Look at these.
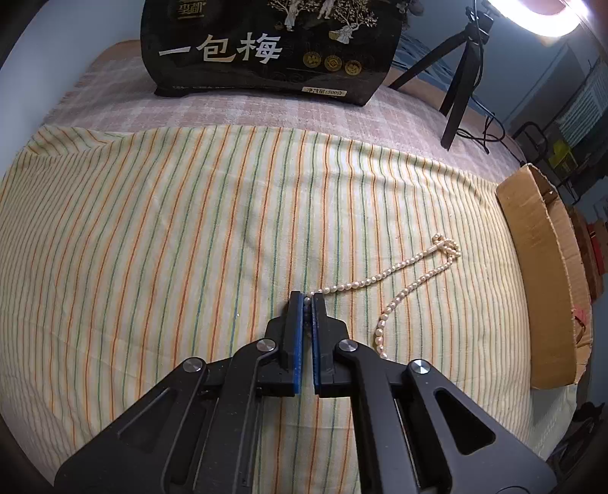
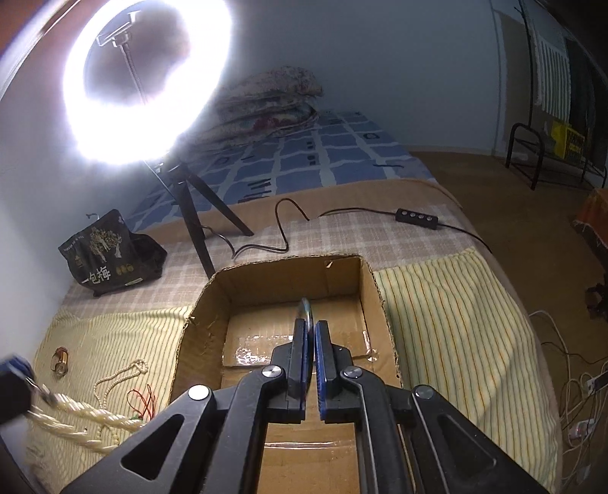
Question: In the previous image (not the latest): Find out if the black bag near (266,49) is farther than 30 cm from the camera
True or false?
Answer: False

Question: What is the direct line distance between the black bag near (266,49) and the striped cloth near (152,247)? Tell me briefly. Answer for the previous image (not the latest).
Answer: Close to 18.3 cm.

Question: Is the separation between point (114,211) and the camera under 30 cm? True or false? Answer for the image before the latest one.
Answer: True

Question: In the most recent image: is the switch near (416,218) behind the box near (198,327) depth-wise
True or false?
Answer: True

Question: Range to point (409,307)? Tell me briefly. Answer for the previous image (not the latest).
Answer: 13.1 cm from the camera.

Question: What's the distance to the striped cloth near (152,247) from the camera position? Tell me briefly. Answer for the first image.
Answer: Its depth is about 11.0 cm.

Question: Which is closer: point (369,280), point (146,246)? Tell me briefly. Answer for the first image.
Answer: Point (146,246) is nearer the lens.

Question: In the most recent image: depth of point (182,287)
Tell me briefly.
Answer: Looks like 33.1 cm.

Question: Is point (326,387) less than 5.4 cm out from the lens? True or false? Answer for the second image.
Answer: False

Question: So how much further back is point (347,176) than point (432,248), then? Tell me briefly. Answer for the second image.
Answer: It's 22.5 cm farther away.

